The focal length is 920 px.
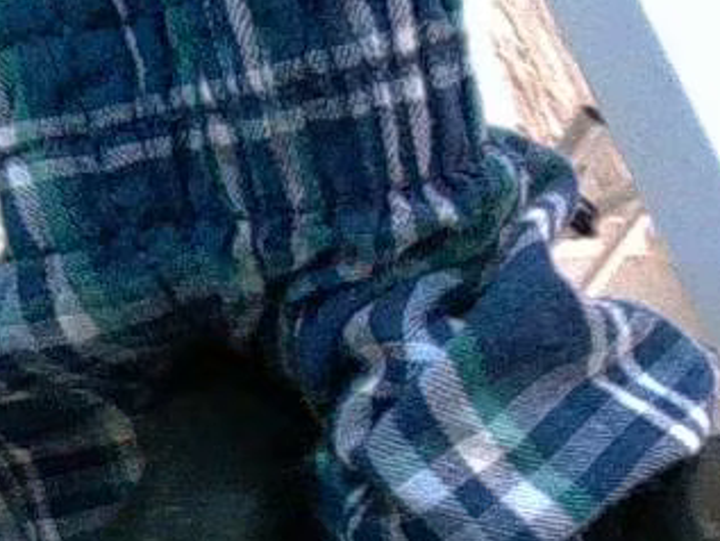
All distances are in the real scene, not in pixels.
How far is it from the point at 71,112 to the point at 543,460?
0.05 metres

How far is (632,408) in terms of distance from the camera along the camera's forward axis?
2.73 inches

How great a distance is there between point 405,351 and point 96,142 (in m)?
0.03

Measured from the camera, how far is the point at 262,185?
7.6cm

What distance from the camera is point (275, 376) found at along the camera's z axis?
8.0cm

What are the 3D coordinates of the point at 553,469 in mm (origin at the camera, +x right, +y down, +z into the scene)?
(14, 14, 64)

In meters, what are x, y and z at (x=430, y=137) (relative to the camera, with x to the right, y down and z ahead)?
(0.006, -0.011, 0.076)

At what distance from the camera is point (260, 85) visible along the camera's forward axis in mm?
75

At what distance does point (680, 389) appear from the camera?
0.07m

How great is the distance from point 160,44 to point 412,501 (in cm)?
4.2

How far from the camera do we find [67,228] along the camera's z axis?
0.08 m

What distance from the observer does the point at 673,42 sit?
369 mm

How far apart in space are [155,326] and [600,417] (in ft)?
0.12

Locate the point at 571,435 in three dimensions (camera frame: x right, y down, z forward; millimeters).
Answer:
(15, 12, 66)

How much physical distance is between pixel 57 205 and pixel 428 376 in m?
0.04

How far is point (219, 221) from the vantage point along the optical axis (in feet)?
0.25

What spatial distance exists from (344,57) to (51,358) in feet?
0.12

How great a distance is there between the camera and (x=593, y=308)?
7.2 centimetres
